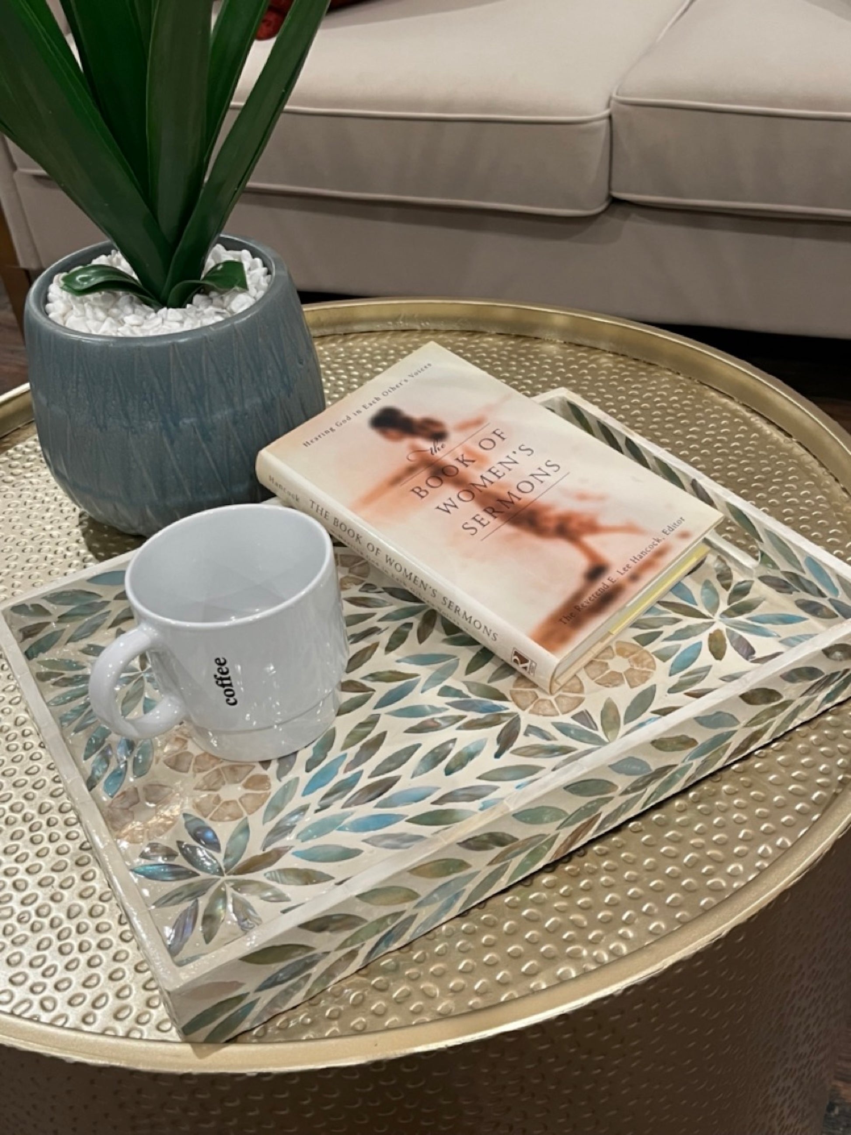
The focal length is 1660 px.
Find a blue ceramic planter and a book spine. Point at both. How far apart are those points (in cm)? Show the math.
Blue ceramic planter: pixel (168, 403), depth ≈ 83.0 cm
Book spine: pixel (409, 572), depth ≈ 78.5 cm
Offset across the image ≈ 14.7 cm
Depth offset = 83.0 - 78.5 = 4.5 cm
Straight-line distance = √(offset across the image² + depth offset²) = √(14.7² + 4.5²) = 15.4 cm
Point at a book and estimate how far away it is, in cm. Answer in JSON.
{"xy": [491, 510], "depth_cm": 80.6}
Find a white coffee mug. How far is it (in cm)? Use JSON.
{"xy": [234, 633], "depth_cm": 69.4}
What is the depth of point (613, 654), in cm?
77.8
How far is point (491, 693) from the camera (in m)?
0.772
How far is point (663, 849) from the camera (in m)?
0.725
